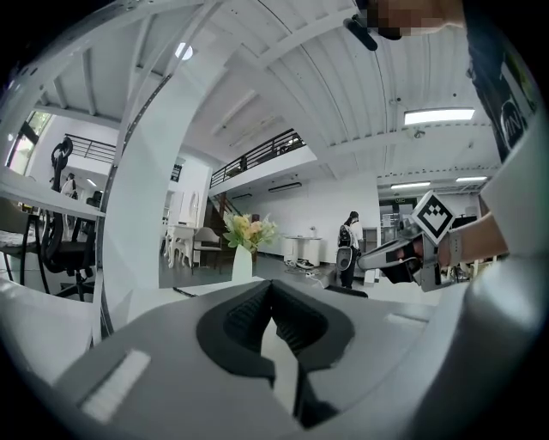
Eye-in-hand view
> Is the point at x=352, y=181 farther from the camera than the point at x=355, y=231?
yes
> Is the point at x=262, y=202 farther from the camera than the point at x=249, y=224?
yes
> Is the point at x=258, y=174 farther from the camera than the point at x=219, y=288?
yes
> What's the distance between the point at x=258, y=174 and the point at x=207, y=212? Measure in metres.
1.85 m
